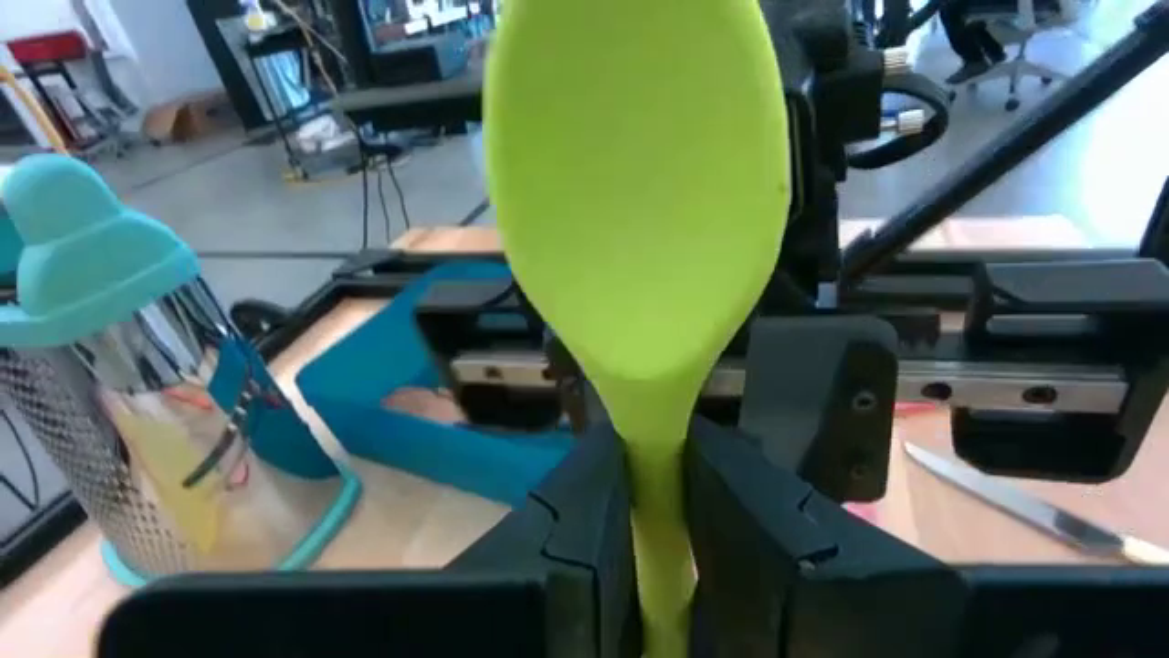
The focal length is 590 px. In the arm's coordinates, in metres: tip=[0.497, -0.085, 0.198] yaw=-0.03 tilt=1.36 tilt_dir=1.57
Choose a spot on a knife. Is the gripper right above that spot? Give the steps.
Knife: at (1085, 536)
Spot straight below the gripper: (644, 438)
Offset right in the image ≈ 0.209 m
Offset up in the image ≈ 0.108 m, ignoring height (the point only appears below the landing spot because of the viewpoint)
Image right, in the arm's axes = (cos(yaw), sin(yaw)) = (cos(-0.03), sin(-0.03)) = (1.000, -0.030)
Image up, in the arm's axes = (-sin(yaw), cos(yaw)) = (0.030, 1.000)
Move = offset right × image right + offset up × image up = 0.209 × (1.000, -0.030) + 0.108 × (0.030, 1.000) = (0.212, 0.102) m
New position = tip + move = (0.497, -0.085) + (0.212, 0.102) = (0.709, 0.017) m
Length of the move = √(0.212² + 0.102²) = 0.235 m
Lined up (within 0.02 m)? 0.235 ≥ 0.02, so no
